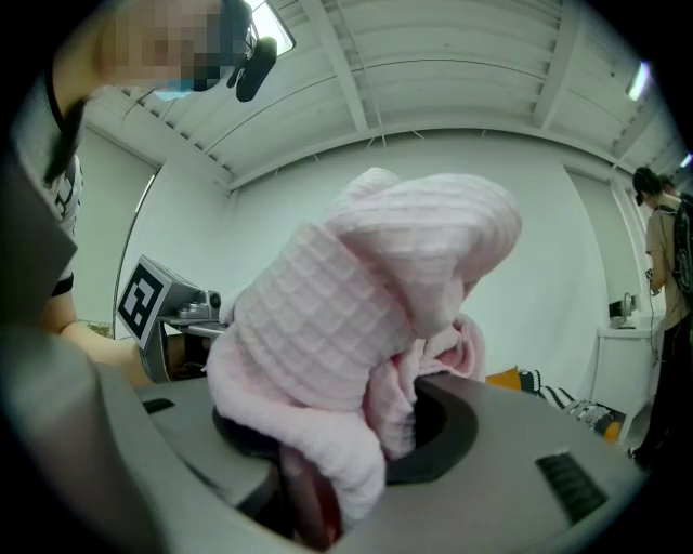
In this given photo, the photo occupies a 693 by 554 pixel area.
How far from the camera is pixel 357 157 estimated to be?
1456 millimetres

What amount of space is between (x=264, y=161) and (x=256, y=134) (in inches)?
14.00

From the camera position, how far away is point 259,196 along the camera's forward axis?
70.93 inches

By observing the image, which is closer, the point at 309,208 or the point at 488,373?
the point at 488,373

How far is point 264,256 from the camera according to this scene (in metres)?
1.515

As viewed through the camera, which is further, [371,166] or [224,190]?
[224,190]

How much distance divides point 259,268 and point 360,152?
62.21 inches

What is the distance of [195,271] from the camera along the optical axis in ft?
5.053

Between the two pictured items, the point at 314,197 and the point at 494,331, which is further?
the point at 314,197

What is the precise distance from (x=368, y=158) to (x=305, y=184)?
697mm

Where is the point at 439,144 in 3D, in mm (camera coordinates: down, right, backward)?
(-1276, 886, -1207)

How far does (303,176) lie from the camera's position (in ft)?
5.312

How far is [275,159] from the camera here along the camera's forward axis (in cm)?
158.9

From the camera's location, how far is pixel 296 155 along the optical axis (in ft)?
5.006

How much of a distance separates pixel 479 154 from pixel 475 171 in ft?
0.866

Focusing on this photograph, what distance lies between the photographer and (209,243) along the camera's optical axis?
1713 mm

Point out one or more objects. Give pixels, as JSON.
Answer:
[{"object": "cloth", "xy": [358, 325]}]

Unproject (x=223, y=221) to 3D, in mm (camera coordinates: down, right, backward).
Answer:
(-765, -1719, -1902)
